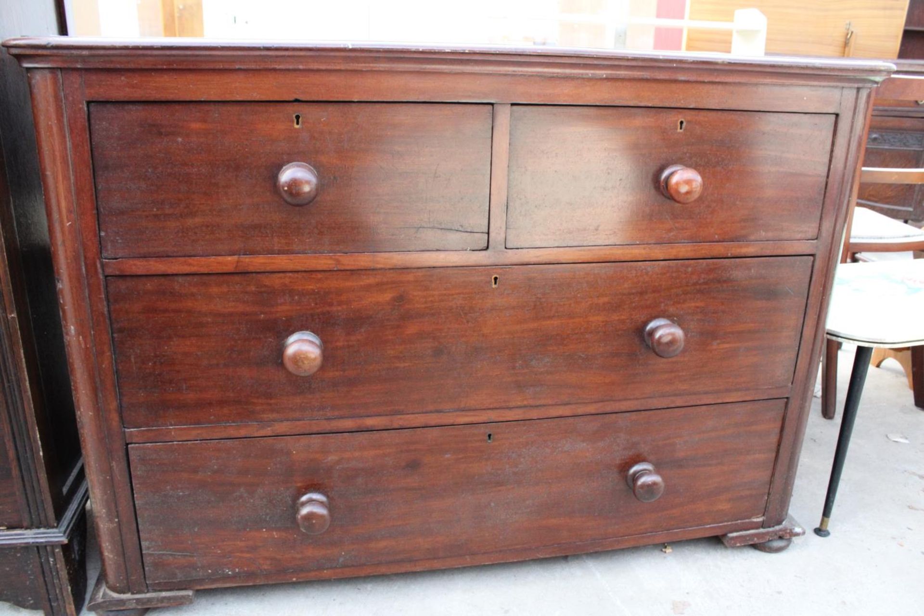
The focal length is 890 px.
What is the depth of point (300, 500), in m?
1.327
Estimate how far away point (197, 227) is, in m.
1.198
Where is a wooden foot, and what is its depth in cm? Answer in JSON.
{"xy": [766, 536], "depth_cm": 154.2}
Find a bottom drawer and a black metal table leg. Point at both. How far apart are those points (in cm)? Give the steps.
Bottom drawer: at (442, 488), depth ~ 137.9 cm
Black metal table leg: at (844, 431), depth ~ 156.0 cm
Difference in the image plane ~ 70.1 cm
Depth difference = 156.0 - 137.9 = 18.1 cm
Total distance = sqrt(difference in the image plane**2 + depth difference**2) = sqrt(70.1**2 + 18.1**2) = 72.4 cm
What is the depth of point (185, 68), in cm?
113.8
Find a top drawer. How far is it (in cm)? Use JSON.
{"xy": [248, 155], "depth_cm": 118.1}
